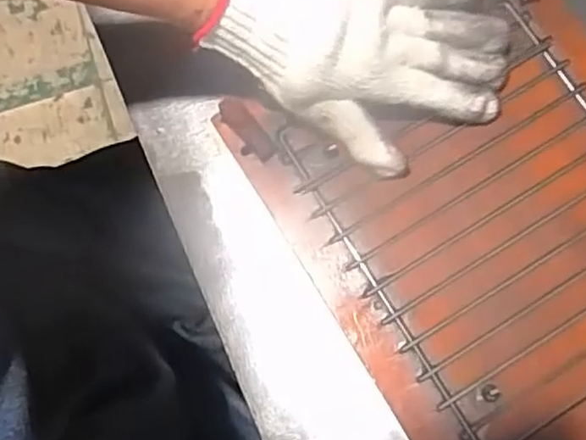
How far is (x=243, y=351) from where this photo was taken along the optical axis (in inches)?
16.89

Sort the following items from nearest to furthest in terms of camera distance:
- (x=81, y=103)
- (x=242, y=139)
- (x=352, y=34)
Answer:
(x=352, y=34)
(x=242, y=139)
(x=81, y=103)

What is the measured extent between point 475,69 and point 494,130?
0.138 ft

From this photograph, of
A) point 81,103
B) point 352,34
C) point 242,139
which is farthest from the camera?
point 81,103

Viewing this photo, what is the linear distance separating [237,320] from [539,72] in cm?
25.8

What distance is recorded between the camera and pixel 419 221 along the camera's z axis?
42.2 centimetres

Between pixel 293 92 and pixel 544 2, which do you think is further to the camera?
pixel 544 2

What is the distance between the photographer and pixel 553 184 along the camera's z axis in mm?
420

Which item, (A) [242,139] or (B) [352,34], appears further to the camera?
(A) [242,139]

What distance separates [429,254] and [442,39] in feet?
0.447

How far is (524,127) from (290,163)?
155mm

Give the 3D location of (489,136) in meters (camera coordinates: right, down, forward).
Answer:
(0.128, -0.054, 0.432)

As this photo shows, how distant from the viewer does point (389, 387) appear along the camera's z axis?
1.317 ft

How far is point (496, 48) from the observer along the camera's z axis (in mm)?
427

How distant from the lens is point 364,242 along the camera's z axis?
422mm

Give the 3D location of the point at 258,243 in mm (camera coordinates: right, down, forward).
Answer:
(-22, 16, 445)

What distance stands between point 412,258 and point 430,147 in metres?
0.074

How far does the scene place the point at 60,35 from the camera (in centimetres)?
129.0

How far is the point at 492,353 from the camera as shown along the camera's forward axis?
0.401 m

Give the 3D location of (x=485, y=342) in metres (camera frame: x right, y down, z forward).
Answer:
(0.118, 0.075, 0.403)

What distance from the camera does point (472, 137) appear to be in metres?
0.432

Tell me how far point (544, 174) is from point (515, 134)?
0.106 ft

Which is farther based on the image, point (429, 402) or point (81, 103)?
point (81, 103)
